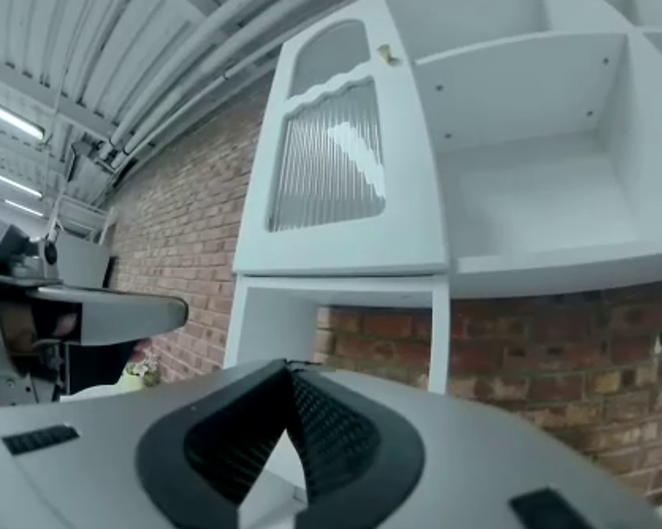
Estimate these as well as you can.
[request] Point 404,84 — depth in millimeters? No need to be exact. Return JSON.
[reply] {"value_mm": 276}
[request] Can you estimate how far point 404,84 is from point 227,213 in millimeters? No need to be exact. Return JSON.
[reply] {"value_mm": 848}
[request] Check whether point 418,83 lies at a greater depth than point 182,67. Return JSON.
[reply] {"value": false}
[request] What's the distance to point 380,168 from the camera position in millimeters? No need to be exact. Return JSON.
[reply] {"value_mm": 275}
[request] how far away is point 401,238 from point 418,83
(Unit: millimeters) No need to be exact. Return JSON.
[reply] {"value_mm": 294}
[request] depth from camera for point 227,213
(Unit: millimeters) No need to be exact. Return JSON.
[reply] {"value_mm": 926}
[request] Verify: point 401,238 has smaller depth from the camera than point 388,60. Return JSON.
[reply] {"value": true}
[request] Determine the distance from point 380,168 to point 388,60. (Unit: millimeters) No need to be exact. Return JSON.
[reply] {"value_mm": 199}
